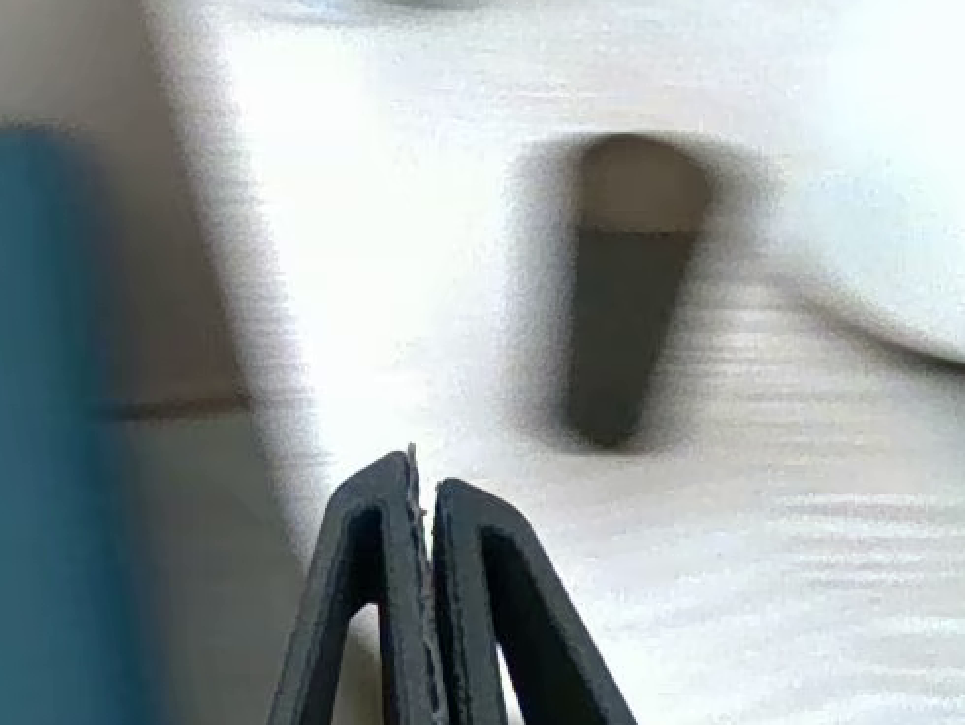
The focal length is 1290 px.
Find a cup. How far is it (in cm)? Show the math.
Location: (621, 288)
Edge pixels: (632, 439), (644, 134)
Size in pixels = sqrt((644 - 632)^2 + (439 - 134)^2) = 305 px
True size ≈ 12.2 cm
Depth = focal length * true size / size in pixels = 1290 * 12.2 / 305 = 51.6 cm
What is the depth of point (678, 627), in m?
0.486
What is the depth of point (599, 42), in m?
0.868
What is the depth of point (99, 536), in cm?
99.5
